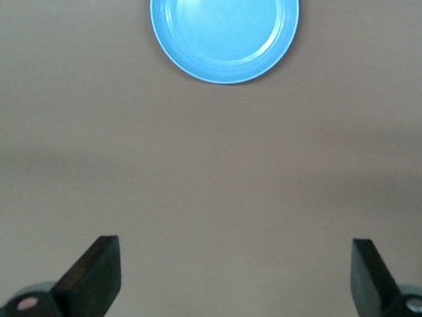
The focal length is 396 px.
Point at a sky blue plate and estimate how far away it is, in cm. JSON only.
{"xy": [224, 6], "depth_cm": 54.3}
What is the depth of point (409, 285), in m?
0.613
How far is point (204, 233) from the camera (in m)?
0.605
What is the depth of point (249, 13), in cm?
54.5
